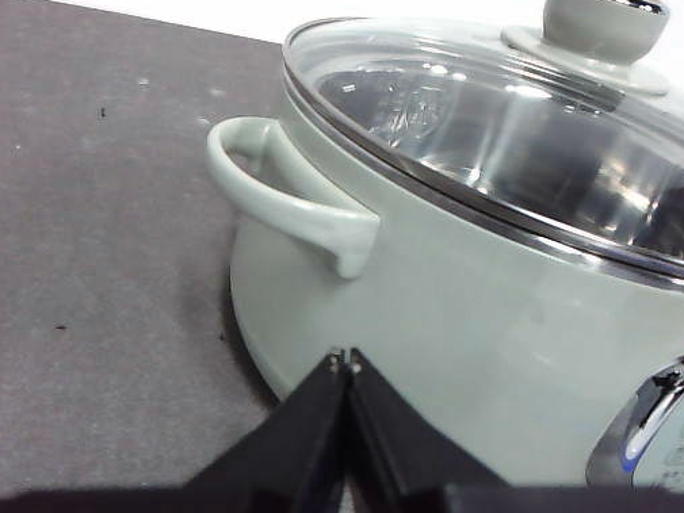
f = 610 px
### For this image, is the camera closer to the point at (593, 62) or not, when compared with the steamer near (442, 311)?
Nope

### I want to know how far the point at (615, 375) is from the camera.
0.189 meters

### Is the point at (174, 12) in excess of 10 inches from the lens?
Yep

